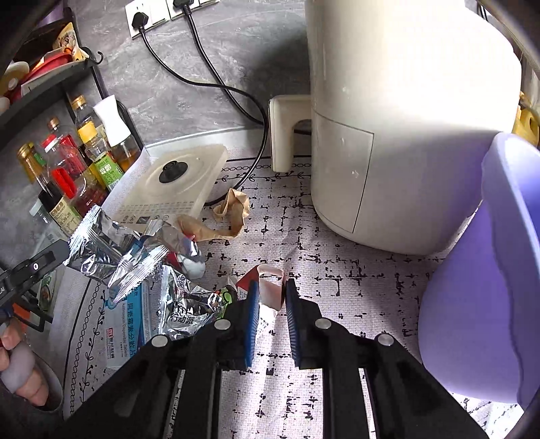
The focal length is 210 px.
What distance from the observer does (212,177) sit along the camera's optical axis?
11.99 inches

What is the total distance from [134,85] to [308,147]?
37.3 cm

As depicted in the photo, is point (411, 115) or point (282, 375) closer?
point (411, 115)

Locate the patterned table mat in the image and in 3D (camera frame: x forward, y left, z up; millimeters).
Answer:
[354, 287], at (193, -86, -57)

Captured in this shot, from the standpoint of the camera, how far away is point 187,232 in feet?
0.734

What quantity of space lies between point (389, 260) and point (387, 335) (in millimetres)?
164

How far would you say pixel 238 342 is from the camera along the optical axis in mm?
71

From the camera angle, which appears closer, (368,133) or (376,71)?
(376,71)

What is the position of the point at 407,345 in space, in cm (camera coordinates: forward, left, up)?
(14.4, -13.2, -11.0)

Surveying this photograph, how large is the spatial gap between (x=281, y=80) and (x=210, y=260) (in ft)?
0.965

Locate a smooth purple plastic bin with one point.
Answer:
(489, 304)

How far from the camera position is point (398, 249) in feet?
0.626

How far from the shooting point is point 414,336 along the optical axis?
0.147 meters

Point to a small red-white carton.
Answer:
(268, 287)

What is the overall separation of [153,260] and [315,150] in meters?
0.184

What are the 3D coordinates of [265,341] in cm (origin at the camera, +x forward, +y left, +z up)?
(17.3, 0.4, -10.1)

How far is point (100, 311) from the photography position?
0.204 meters

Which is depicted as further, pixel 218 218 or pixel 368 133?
pixel 218 218

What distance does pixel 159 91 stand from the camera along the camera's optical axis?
0.286m

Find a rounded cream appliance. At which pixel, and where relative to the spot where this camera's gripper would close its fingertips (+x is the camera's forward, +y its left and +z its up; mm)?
(405, 118), offset (-32, -86, 109)

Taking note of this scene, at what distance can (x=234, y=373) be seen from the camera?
155 millimetres
